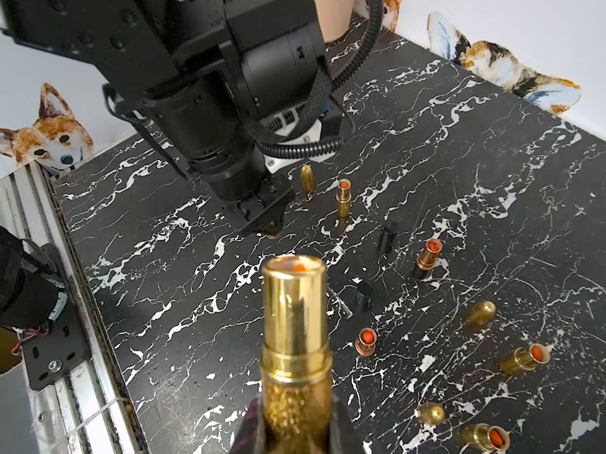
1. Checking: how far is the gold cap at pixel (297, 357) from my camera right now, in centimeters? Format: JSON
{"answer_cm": 6.9}
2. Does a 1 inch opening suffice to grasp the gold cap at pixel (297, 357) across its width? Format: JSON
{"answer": true}
